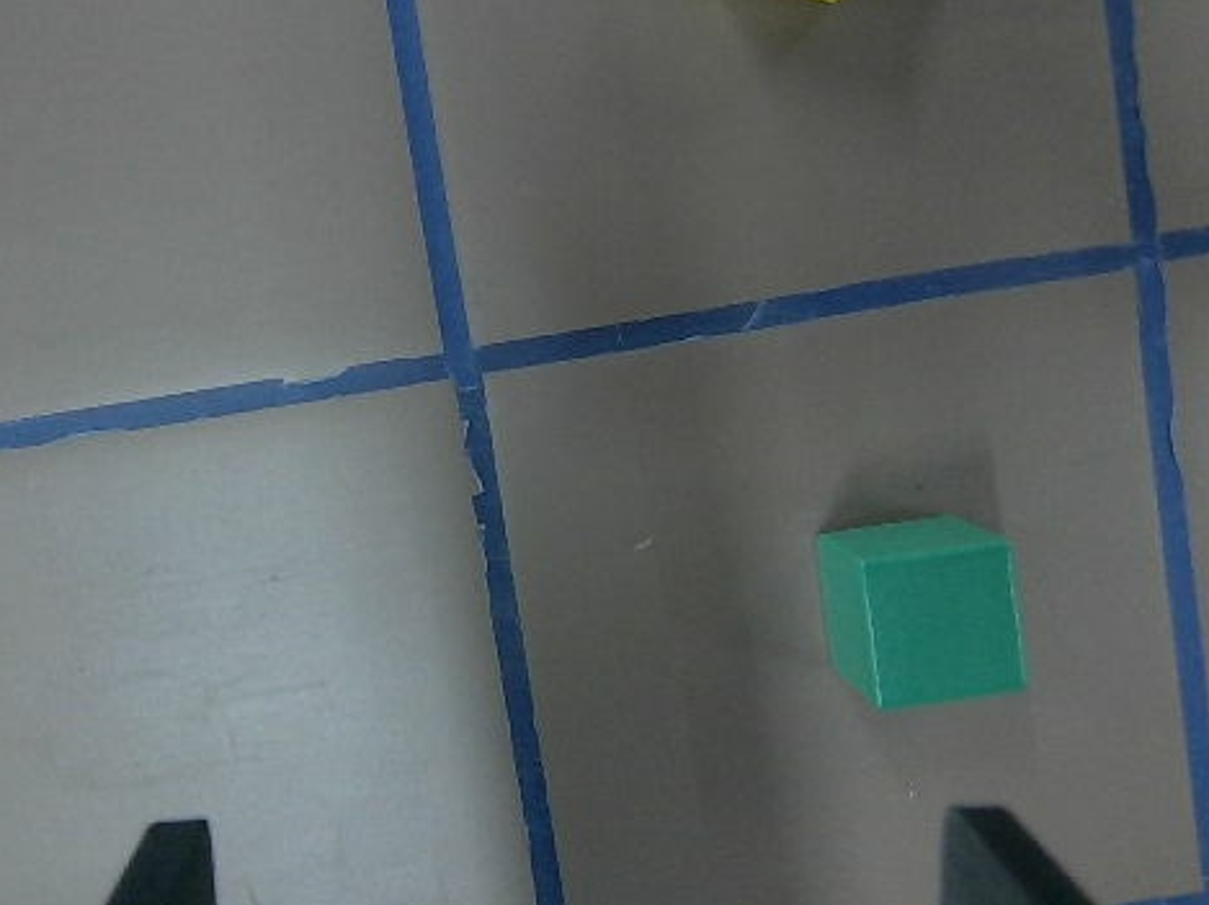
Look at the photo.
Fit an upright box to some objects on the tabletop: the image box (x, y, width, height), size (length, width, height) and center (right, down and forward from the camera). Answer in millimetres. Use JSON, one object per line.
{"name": "green cube", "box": [817, 516, 209, 193], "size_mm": [51, 51, 52], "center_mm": [99, 49, 409]}

